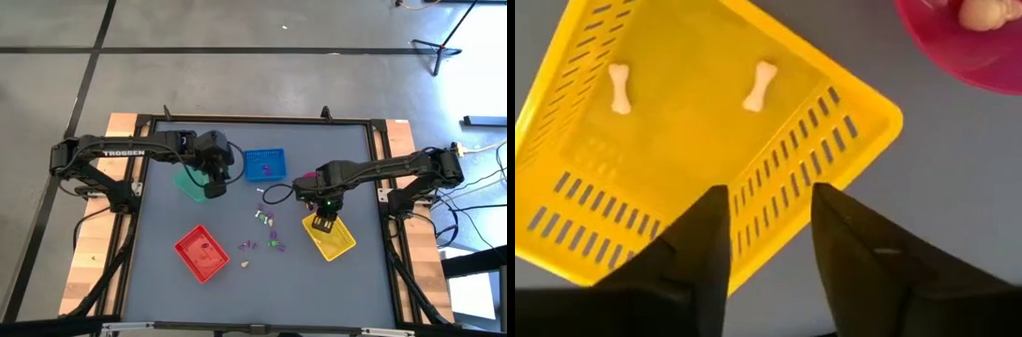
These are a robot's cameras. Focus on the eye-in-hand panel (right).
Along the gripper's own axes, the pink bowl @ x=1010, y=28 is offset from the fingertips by 10.2 centimetres right, 4.0 centimetres up and 7.5 centimetres forward.
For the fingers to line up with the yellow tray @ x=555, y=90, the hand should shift 7.6 centimetres left.
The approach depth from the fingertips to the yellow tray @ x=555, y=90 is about 5.1 centimetres.
